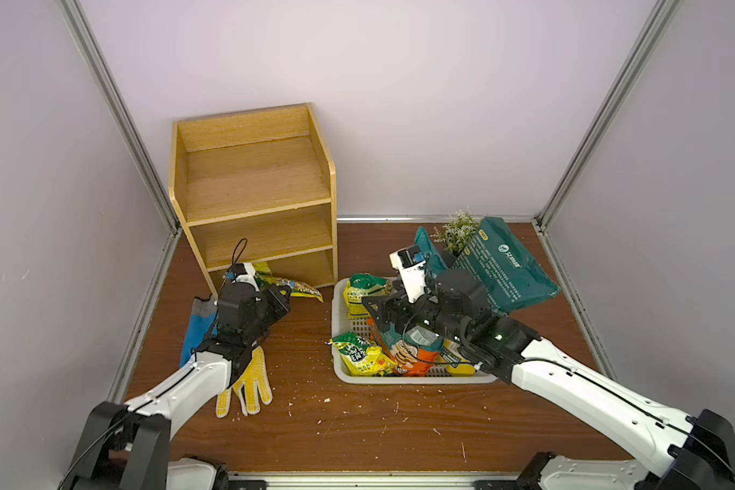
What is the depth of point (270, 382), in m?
0.90
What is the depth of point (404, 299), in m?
0.66
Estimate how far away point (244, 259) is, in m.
0.93
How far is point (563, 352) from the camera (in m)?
0.52
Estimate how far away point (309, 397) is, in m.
0.88
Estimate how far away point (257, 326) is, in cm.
73.6
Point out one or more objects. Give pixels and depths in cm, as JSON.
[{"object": "artificial green plant", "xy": [456, 234], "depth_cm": 96.7}]
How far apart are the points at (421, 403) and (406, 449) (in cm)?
10.4
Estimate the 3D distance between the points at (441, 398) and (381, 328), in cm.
32.4
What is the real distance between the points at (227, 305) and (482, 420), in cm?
60.5
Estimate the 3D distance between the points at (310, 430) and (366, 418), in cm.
12.5
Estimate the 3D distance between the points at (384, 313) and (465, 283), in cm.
15.4
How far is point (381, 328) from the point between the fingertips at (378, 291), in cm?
10.0
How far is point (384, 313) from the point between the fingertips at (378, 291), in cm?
10.2
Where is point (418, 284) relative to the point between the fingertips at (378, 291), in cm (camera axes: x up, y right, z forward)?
2.1, 5.9, -9.4
